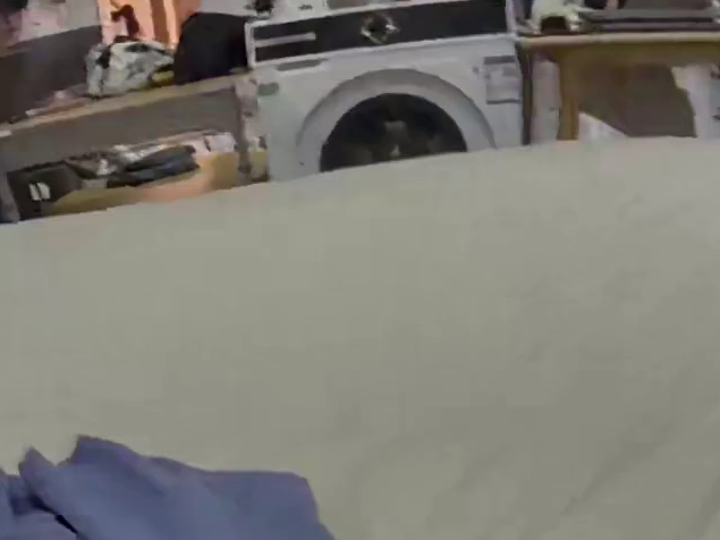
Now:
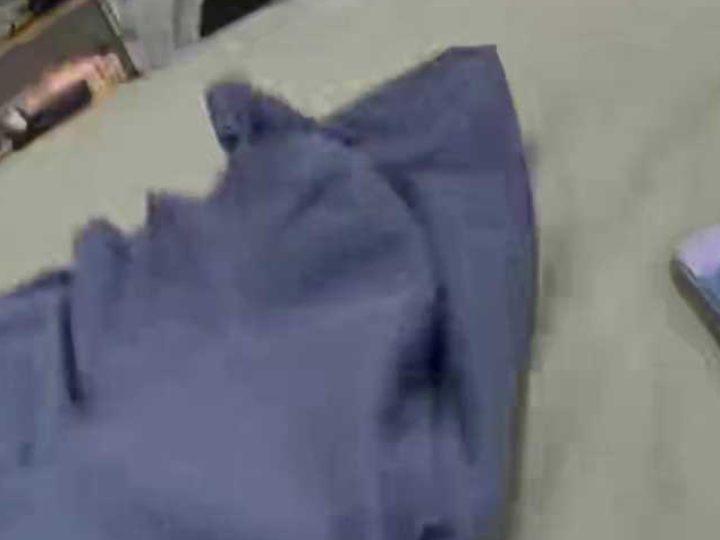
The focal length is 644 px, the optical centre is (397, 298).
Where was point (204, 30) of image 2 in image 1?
[326, 155]
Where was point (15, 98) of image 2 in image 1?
[127, 142]
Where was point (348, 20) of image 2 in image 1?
[458, 210]
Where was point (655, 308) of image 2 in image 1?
out of view
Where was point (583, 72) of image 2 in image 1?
[677, 372]
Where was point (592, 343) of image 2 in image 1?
out of view
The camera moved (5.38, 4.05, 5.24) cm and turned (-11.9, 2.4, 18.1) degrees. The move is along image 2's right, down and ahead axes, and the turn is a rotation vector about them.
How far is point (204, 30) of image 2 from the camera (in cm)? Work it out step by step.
Same point in image 1: (326, 155)
Lens distortion: too large to triangulate
Depth ~ 129.8 cm
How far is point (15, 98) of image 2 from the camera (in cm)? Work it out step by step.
Same point in image 1: (127, 142)
Lens distortion: too large to triangulate
Depth ~ 138.8 cm
